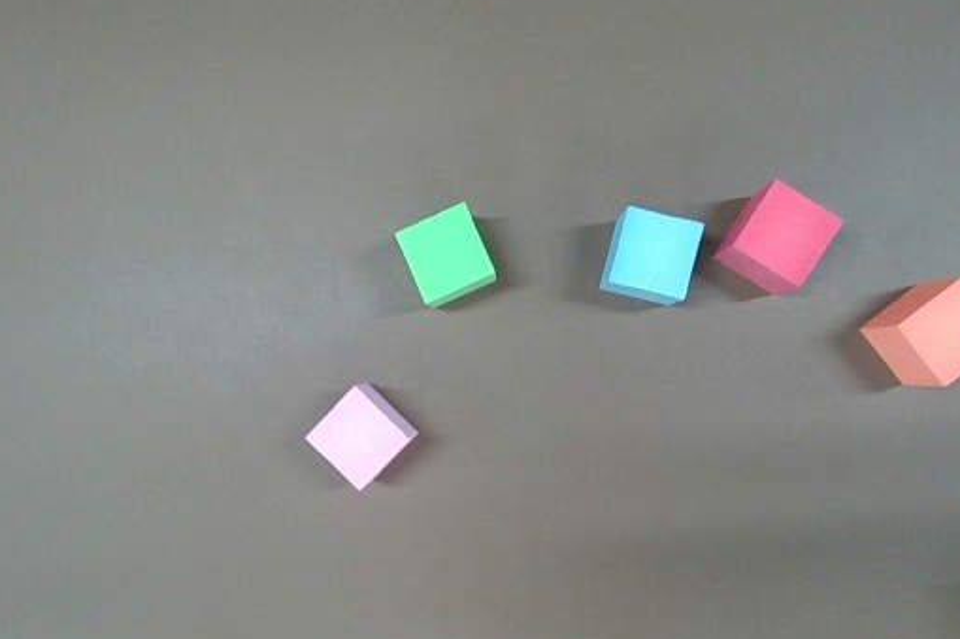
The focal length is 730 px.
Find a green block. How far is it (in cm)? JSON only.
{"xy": [449, 261], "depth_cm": 56.8}
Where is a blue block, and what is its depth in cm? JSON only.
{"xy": [655, 247], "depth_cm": 56.0}
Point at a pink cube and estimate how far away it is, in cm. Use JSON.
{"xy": [779, 234], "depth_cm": 55.4}
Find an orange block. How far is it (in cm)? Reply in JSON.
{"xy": [940, 328], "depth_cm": 55.3}
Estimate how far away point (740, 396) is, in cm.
62.5
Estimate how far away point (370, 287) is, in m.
0.63
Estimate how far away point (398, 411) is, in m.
0.64
